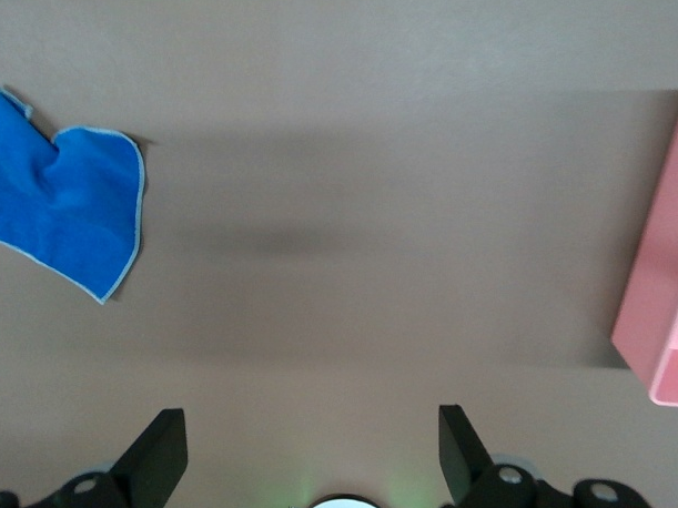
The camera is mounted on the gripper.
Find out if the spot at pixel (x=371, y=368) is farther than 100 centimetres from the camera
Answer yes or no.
No.
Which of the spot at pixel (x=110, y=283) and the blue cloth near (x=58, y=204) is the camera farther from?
The spot at pixel (x=110, y=283).
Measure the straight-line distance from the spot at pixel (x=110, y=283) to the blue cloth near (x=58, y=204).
12 centimetres.
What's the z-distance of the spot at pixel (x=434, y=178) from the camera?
48 centimetres.
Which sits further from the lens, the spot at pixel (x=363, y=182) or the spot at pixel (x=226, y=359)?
The spot at pixel (x=226, y=359).
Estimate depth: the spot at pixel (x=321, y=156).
48 centimetres.
